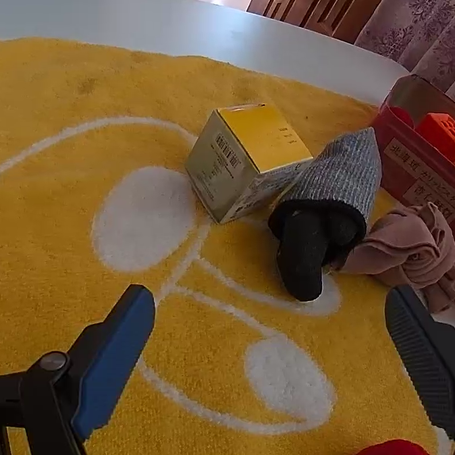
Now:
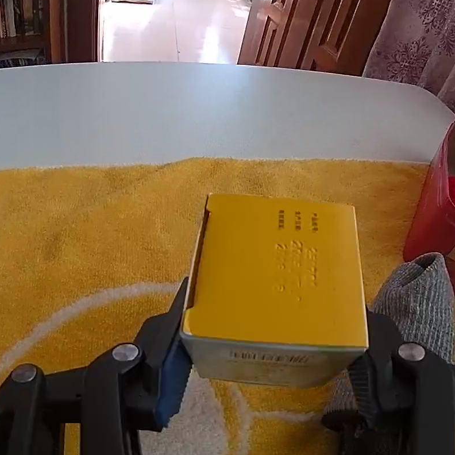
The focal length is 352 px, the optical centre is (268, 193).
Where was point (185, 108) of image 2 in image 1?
[197, 29]
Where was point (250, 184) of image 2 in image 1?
[239, 81]
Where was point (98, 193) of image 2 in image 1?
[126, 63]
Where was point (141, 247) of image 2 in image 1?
[153, 98]
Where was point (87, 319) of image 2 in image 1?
[106, 130]
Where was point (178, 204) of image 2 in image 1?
[185, 80]
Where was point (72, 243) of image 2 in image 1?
[103, 87]
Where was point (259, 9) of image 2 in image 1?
out of view
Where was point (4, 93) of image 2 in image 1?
out of view
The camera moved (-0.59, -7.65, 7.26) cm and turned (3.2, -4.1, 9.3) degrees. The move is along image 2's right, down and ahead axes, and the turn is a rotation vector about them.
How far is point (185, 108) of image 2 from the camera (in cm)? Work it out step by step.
In image 1: (197, 29)
Lens distortion: too large to triangulate
Depth by eye ≈ 31.7 cm
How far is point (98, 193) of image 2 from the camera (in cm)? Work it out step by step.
In image 1: (126, 63)
Lens distortion: too large to triangulate
Depth by eye ≈ 21.4 cm
